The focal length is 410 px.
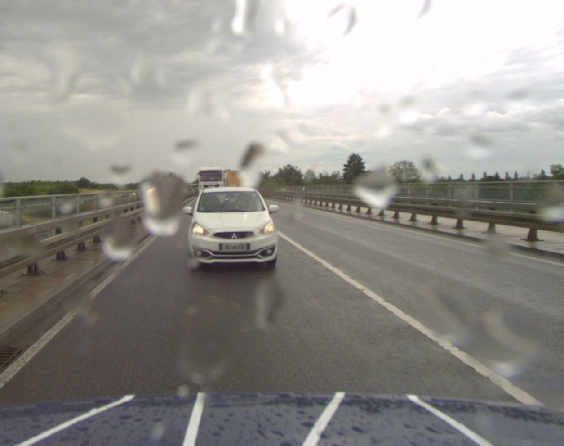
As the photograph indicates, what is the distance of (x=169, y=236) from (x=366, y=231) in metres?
6.40

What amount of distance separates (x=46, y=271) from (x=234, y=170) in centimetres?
5299

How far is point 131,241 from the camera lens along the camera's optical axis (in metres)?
11.4

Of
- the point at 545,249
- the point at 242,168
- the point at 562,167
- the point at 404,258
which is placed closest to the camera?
the point at 404,258

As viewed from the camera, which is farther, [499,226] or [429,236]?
[429,236]

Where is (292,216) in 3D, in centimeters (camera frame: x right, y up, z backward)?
(34, 31, -1969)

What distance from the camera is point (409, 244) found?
1111 cm

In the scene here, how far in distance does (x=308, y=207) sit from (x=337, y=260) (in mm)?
17516

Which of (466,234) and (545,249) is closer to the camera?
(545,249)

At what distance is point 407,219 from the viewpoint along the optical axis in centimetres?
1682

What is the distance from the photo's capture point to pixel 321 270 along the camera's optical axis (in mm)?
8014

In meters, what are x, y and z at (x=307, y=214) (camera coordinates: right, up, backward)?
(1.06, 0.47, -21.22)

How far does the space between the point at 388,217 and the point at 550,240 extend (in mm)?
7015

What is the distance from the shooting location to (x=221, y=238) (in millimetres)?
7581

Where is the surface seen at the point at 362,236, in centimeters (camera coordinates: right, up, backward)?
(219, -37, -1261)

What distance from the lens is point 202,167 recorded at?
127 feet

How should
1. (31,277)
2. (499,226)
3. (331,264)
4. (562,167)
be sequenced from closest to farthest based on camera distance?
(31,277) < (331,264) < (499,226) < (562,167)

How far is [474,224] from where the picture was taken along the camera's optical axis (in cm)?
1183

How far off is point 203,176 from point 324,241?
94.5 ft

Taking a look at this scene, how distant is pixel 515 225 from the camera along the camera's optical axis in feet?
34.6

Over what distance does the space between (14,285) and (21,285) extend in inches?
4.9

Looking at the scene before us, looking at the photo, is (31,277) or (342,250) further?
(342,250)

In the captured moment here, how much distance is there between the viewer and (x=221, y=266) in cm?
811
